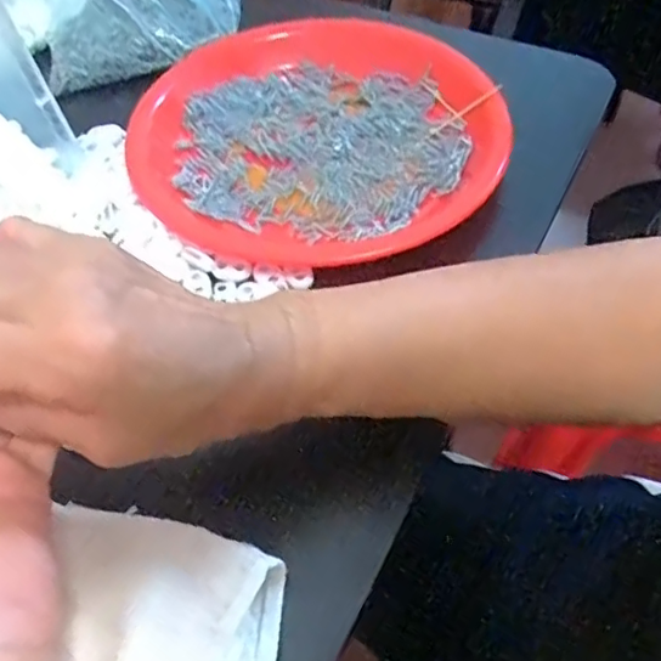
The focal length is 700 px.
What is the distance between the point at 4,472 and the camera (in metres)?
0.25

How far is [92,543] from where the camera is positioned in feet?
0.91

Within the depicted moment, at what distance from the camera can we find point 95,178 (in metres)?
0.41

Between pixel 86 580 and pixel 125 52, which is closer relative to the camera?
pixel 86 580

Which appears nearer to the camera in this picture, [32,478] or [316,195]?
[32,478]

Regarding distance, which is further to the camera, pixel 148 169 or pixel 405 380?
pixel 148 169

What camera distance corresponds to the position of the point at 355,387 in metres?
0.28

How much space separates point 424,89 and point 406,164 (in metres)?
0.07

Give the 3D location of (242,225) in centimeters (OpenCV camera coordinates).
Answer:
(-5.1, -6.1, 40.3)

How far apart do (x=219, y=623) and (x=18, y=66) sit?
287 mm

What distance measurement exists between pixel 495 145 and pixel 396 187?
0.210 ft

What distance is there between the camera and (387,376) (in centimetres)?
28.0

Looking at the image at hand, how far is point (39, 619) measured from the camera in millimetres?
201

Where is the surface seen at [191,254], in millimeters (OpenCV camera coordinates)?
(-76, -41, 378)

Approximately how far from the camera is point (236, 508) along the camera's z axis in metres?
0.30

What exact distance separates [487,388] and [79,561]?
7.08 inches

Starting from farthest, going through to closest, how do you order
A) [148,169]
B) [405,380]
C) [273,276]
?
[148,169], [273,276], [405,380]

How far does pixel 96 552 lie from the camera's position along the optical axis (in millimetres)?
276

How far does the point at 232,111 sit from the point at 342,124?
7.5cm

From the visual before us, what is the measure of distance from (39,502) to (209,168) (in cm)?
24.8

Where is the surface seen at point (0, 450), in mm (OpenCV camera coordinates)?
(-122, 44, 256)

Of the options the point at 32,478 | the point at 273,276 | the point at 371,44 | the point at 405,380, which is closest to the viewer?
the point at 32,478

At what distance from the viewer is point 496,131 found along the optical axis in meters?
0.42
